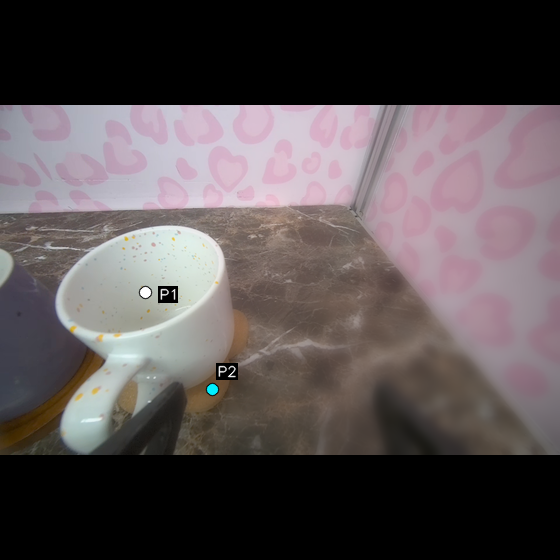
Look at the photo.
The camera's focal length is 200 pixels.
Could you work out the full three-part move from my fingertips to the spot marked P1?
You'd move 11.1 cm to the left, 0.3 cm up and 8.4 cm forward.
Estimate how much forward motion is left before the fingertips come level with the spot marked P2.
Approximately 4.7 cm.
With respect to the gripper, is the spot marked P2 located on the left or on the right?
Looks like left.
